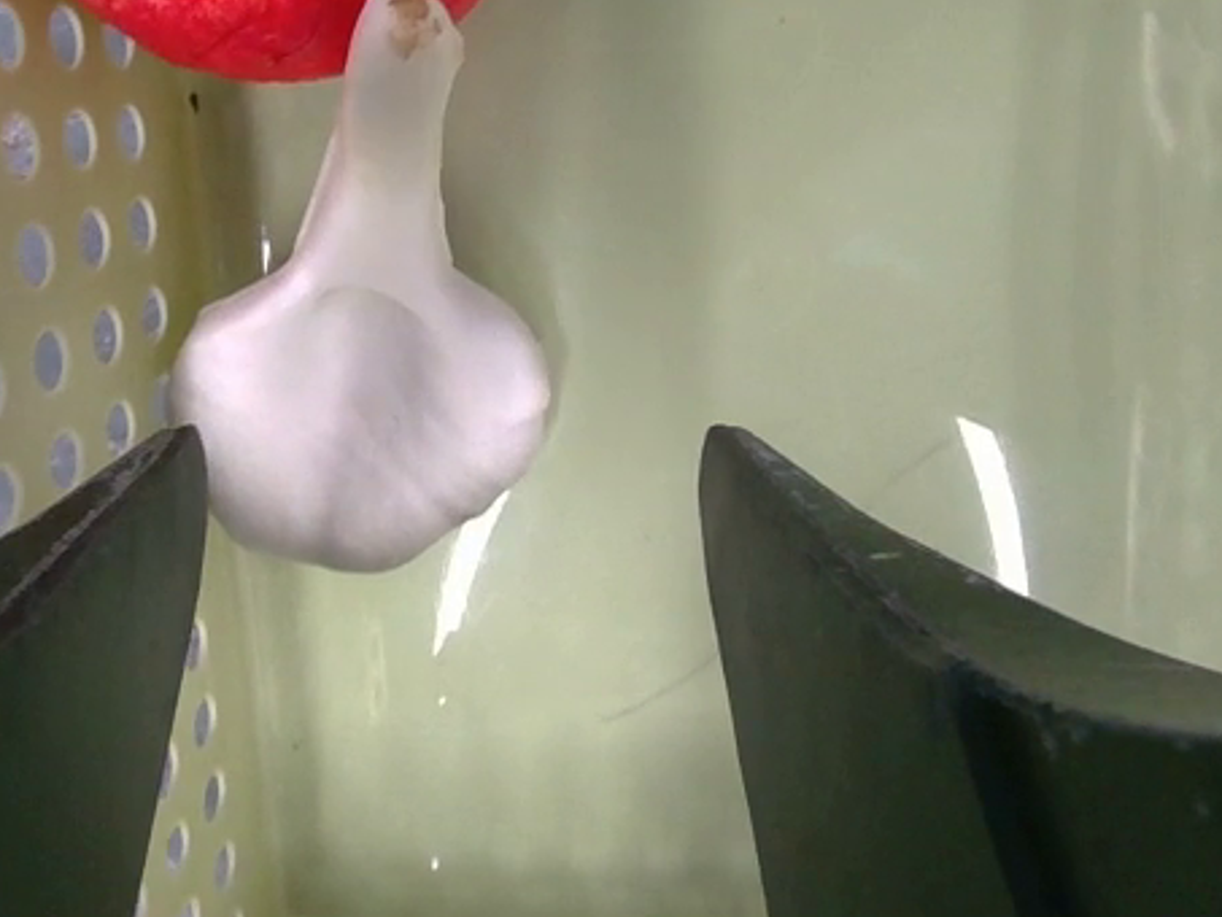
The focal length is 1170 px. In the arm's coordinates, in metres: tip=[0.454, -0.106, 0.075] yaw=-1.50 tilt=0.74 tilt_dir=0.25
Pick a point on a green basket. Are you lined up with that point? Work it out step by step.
Green basket: pixel (923, 203)
Where the gripper would land if lowered straight down: (495, 391)
Error right in the picture ≈ 0.067 m
Error up in the picture ≈ 0.028 m
Picture right, in the arm's axes = (cos(yaw), sin(yaw)) = (cos(-1.50), sin(-1.50)) = (0.071, -0.997)
Picture up, in the arm's axes = (-sin(yaw), cos(yaw)) = (0.997, 0.071)
Move = error right * picture right + error up * picture up = 0.067 * (0.071, -0.997) + 0.028 * (0.997, 0.071) = (0.033, -0.065) m
New position = tip + move = (0.454, -0.106) + (0.033, -0.065) = (0.487, -0.171) m
Distance to move = sqrt(0.033^2 + (-0.065)^2) = 0.073 m
Lined up (within 0.02 m)? 0.073 >= 0.02, so no
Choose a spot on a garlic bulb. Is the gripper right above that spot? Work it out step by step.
Garlic bulb: pixel (360, 389)
Where the gripper would land if lowered straight down: (495, 391)
Error right in the picture ≈ -0.021 m
Error up in the picture ≈ 0.001 m
Picture right, in the arm's axes = (cos(yaw), sin(yaw)) = (cos(-1.50), sin(-1.50)) = (0.071, -0.997)
Picture up, in the arm's axes = (-sin(yaw), cos(yaw)) = (0.997, 0.071)
Move = error right * picture right + error up * picture up = -0.021 * (0.071, -0.997) + 0.001 * (0.997, 0.071) = (0.000, 0.021) m
New position = tip + move = (0.454, -0.106) + (0.000, 0.021) = (0.454, -0.085) m
Distance to move = sqrt(0.000^2 + 0.021^2) = 0.021 m
Lined up (within 0.02 m)? 0.021 >= 0.02, so no
